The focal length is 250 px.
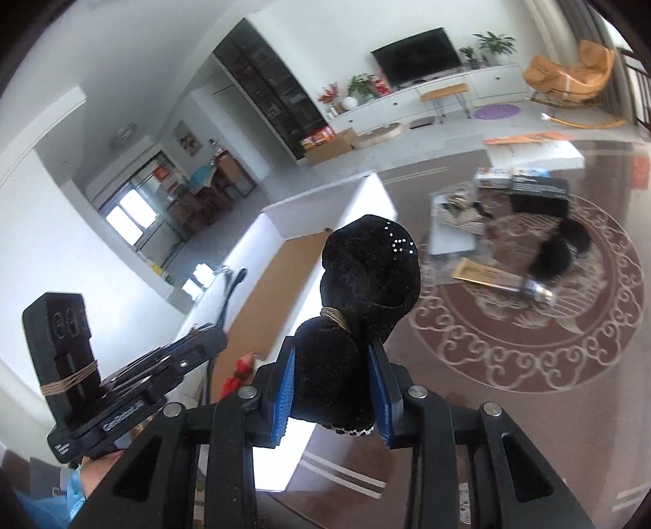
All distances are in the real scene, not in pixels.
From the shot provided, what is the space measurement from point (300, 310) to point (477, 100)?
111.27 inches

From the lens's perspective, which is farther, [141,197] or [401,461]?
[141,197]

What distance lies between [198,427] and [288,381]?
0.126ft

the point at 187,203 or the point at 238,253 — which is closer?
the point at 238,253

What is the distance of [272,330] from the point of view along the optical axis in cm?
43.4

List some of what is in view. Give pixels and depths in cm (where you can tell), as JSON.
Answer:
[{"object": "gold tube", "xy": [502, 280], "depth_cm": 23.6}, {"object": "brown patterned table", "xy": [511, 346], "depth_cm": 19.7}, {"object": "black box", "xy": [539, 194], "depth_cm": 25.2}, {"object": "glasses", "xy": [231, 285]}]

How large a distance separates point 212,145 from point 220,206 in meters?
1.23

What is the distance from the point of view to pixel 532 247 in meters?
0.25

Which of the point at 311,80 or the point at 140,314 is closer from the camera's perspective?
the point at 140,314

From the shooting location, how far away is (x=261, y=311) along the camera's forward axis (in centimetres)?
49.6

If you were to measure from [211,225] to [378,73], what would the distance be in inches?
146.46

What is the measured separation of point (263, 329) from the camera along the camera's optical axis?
451 mm

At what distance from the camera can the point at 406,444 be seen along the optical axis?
6.0 centimetres

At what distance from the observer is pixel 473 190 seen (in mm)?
389

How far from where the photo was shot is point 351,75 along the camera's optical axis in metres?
2.39

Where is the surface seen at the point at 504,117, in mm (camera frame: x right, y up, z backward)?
(1532, 1309, -1495)

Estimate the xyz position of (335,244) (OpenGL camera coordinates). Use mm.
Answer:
(5, 10, -130)

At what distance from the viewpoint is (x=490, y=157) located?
0.38 meters
